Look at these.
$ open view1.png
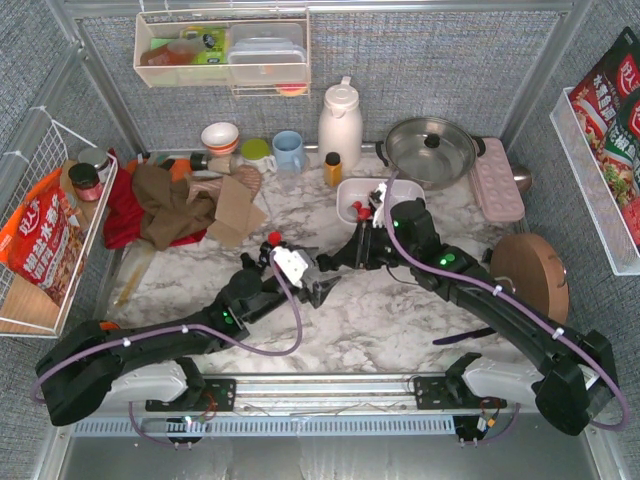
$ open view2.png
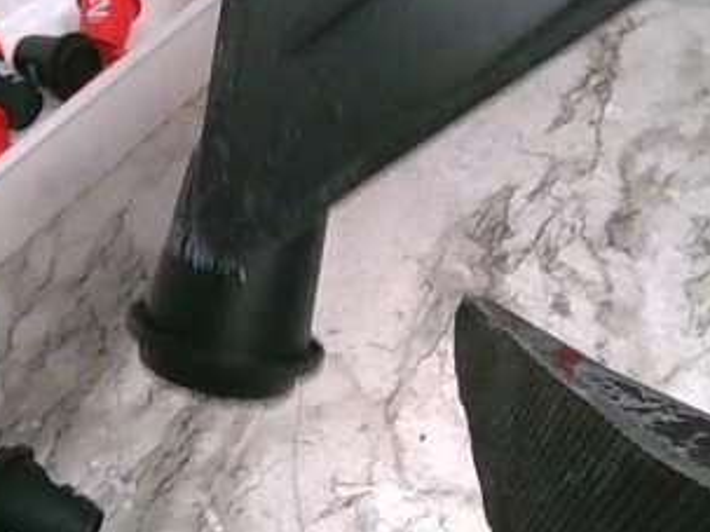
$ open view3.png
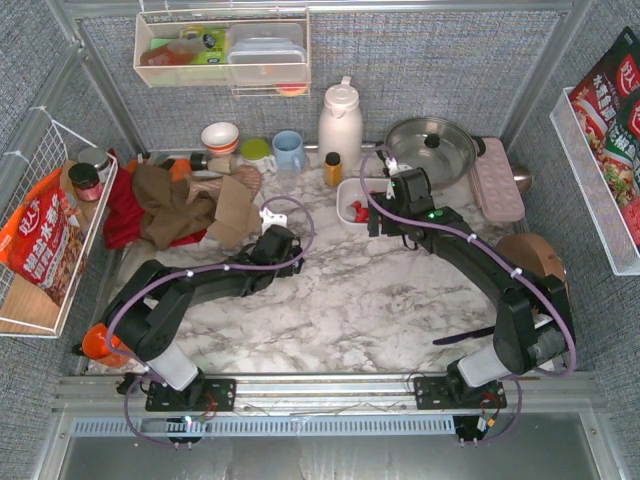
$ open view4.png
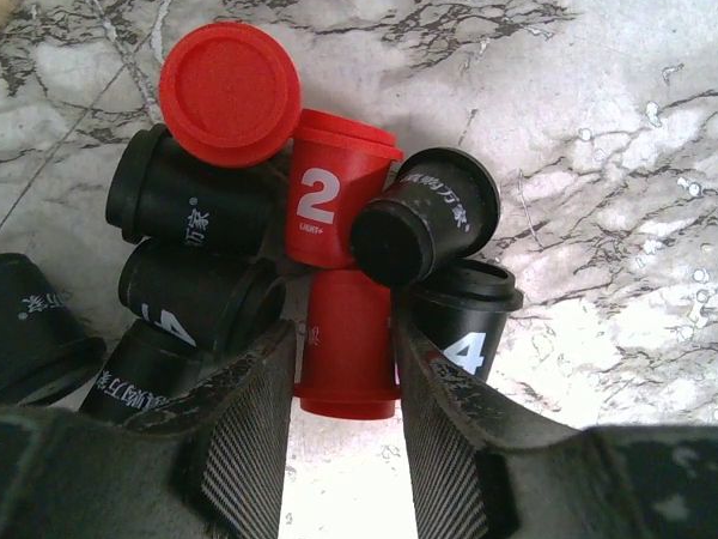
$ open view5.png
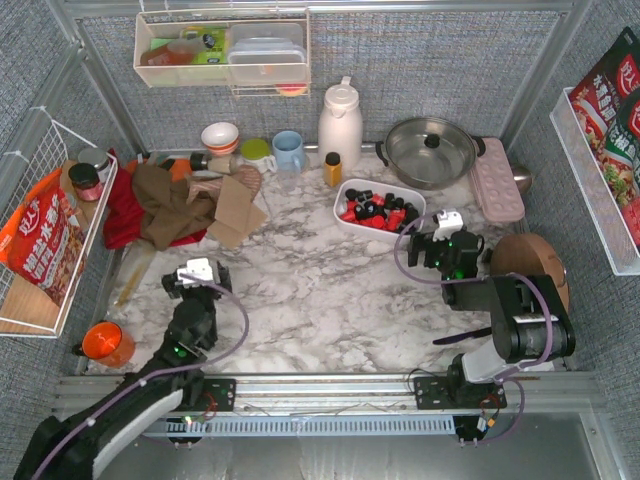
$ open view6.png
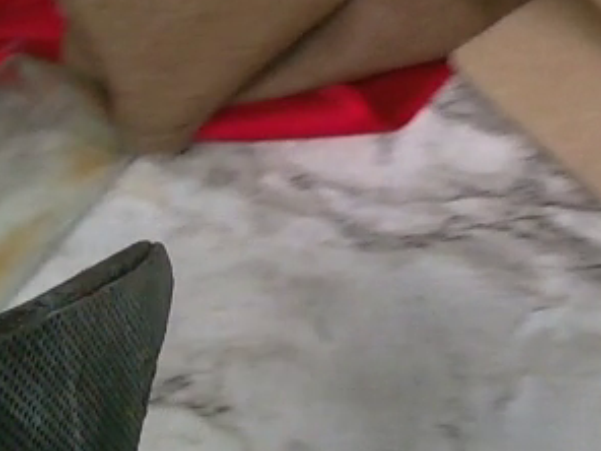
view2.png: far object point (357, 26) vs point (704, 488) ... Point (357, 26)
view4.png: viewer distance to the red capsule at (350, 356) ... 5.2 inches
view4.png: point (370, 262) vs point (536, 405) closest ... Point (370, 262)
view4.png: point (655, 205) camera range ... 6.8 inches
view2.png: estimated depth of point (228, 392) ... 6.4 inches
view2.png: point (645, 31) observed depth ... 19.8 inches
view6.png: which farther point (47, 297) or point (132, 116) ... Point (132, 116)
